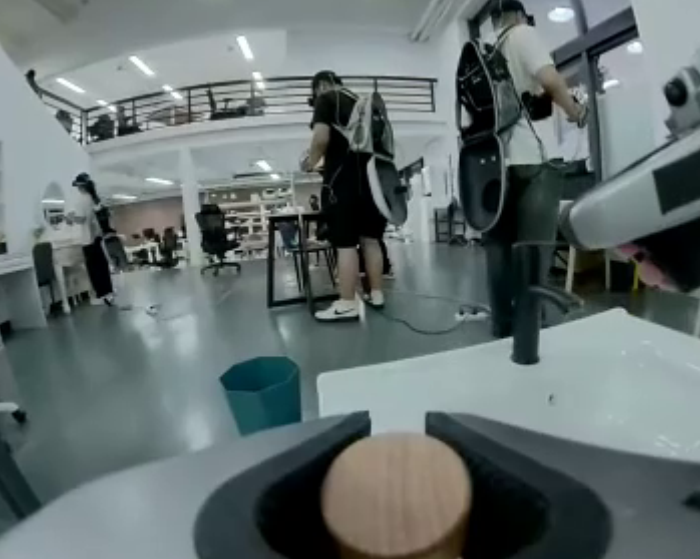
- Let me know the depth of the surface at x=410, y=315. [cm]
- 212.6 centimetres
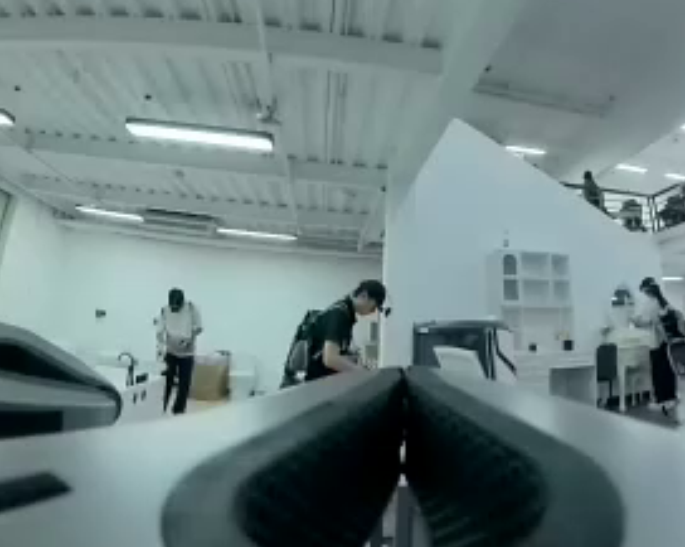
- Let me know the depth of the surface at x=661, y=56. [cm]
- 473.7 centimetres
